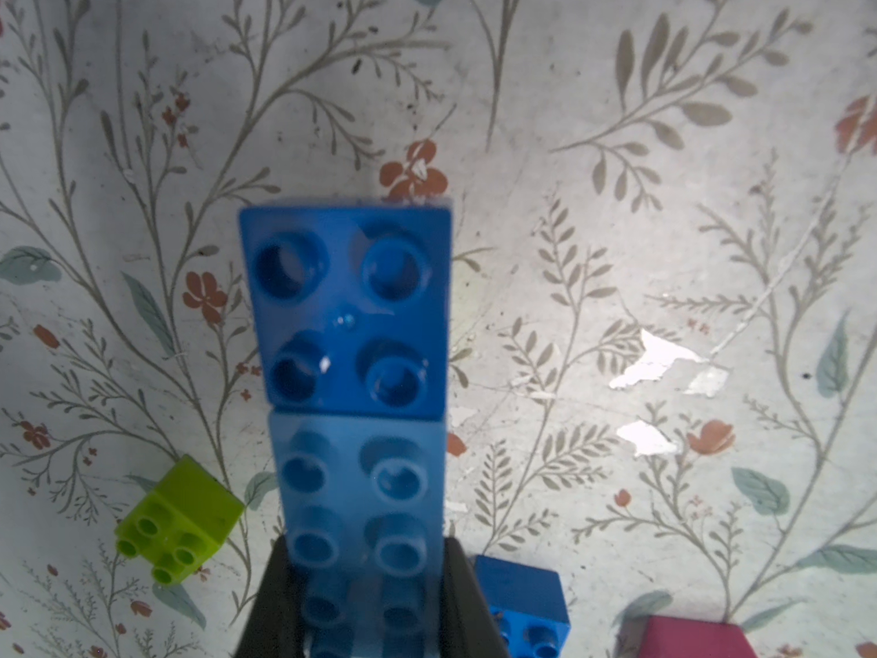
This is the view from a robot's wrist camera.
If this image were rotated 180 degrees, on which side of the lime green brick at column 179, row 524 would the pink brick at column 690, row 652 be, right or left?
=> left
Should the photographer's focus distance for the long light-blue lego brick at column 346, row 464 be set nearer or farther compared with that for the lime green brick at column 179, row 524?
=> nearer
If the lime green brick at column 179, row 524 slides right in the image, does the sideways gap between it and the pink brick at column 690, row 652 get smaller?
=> yes
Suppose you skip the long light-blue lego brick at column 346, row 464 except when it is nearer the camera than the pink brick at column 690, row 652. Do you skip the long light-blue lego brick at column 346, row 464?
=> no
